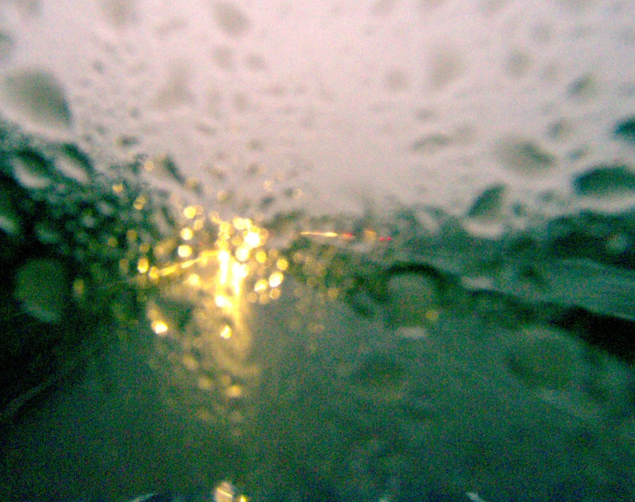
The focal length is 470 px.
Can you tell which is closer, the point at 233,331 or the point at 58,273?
the point at 233,331

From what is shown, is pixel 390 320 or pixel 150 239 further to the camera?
pixel 150 239

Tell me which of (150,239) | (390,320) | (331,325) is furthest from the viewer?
(150,239)

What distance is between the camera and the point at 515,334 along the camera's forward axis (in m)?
10.2

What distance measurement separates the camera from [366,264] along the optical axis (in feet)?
101

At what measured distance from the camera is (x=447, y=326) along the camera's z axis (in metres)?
11.0

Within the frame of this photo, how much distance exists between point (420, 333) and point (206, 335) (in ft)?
14.7

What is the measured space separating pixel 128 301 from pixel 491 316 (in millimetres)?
9772

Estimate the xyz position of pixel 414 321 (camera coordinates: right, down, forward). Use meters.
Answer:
(2.07, 1.63, 11.56)

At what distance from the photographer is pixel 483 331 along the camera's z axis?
34.2 ft

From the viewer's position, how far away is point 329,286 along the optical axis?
20679mm

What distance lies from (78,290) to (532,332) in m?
16.7

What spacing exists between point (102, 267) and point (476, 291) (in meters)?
22.0

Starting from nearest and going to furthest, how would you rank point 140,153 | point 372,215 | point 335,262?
point 335,262
point 140,153
point 372,215

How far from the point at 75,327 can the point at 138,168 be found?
181 ft

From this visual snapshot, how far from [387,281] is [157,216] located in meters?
50.6

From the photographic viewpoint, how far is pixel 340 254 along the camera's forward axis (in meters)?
40.2

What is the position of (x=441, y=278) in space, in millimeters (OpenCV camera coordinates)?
(4044, 977, 17654)

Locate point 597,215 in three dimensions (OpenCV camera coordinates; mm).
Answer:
(33616, -4424, 66785)

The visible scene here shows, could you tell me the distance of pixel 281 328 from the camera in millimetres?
10364

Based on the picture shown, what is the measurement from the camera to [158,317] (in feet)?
37.0

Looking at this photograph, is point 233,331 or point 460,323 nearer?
point 233,331

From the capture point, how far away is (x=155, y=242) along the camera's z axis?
68625 mm
